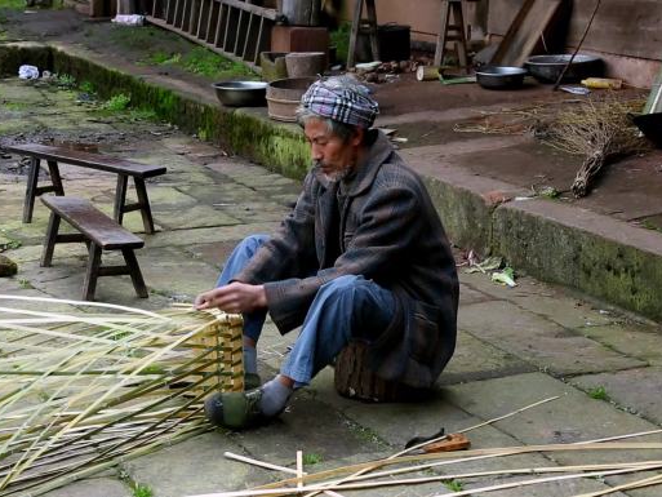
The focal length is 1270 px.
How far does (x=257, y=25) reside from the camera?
39.0 feet

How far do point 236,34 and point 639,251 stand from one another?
7096 millimetres

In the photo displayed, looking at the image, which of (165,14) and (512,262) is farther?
(165,14)

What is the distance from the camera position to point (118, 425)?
429 cm

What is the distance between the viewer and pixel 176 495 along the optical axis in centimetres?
389

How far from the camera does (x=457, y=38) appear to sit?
419 inches

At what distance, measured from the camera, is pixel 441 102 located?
9.48 m

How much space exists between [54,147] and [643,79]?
4.36 m

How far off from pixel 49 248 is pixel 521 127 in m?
3.32

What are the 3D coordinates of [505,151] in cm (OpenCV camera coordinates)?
(106, -59, 774)

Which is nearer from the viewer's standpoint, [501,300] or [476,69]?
[501,300]

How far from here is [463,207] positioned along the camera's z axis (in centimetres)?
702

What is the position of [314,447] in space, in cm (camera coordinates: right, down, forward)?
(-6, 67, 427)

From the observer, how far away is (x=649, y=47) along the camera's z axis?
9288 mm

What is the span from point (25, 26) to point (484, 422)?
12289 millimetres

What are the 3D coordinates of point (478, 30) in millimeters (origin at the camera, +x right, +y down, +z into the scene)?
(1307, -1938, 11260)

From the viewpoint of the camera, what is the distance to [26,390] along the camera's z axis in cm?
396

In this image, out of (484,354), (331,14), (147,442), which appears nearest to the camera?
(147,442)

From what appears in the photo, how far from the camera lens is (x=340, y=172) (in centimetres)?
450

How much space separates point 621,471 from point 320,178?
1.50m

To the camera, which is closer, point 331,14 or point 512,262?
point 512,262

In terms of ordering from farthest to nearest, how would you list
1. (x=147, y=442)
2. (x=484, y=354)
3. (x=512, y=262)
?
(x=512, y=262) > (x=484, y=354) > (x=147, y=442)

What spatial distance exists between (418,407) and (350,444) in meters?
0.43
